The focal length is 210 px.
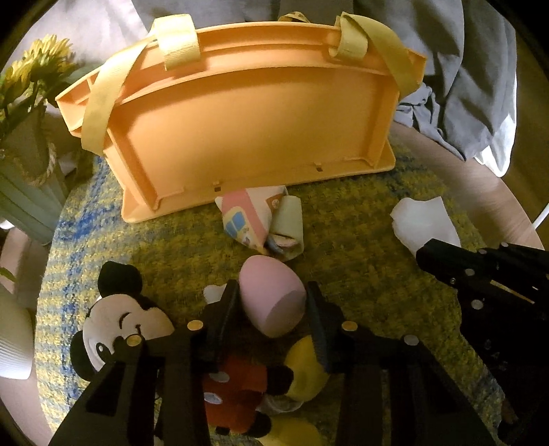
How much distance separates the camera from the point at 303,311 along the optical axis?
0.11 meters

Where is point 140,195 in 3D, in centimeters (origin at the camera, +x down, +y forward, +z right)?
(-3.0, 14.2, -10.5)

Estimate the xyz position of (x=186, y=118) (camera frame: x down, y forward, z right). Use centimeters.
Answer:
(-7.8, 11.9, -5.8)

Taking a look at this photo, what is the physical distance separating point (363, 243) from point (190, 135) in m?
0.15

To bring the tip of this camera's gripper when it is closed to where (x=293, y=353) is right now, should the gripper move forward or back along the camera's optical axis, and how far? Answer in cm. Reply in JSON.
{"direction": "back", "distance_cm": 3.7}

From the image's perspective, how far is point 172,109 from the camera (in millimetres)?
110

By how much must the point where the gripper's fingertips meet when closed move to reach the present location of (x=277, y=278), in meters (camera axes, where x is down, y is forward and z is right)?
(-0.011, -0.020, 0.003)

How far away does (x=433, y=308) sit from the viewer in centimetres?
11.9

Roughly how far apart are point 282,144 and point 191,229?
0.335 ft

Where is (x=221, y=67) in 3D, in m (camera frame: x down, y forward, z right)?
(-0.097, 0.092, -0.030)

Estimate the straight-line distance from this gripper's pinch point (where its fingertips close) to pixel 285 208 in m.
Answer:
0.05

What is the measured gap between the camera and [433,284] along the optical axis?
0.428 ft

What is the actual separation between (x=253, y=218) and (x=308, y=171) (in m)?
0.08

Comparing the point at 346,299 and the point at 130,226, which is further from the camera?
the point at 130,226

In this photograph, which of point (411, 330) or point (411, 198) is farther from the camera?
point (411, 198)

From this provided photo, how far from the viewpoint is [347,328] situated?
7.4 centimetres

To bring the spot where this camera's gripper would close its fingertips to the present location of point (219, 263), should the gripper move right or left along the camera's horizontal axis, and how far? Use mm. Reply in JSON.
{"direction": "left", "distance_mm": 38}

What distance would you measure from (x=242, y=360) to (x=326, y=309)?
48 millimetres

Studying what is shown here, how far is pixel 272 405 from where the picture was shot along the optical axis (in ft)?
0.24

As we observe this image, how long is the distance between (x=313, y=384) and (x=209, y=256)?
0.11m

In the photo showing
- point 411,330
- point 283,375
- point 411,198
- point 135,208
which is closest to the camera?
point 283,375

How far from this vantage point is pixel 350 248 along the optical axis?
153 mm

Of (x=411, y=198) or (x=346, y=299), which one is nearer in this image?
(x=346, y=299)

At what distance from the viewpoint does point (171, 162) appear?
145 mm

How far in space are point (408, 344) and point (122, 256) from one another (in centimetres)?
20.7

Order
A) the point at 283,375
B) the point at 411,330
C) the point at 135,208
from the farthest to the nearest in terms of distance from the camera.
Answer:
the point at 135,208
the point at 411,330
the point at 283,375

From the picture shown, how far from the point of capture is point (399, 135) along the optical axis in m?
0.28
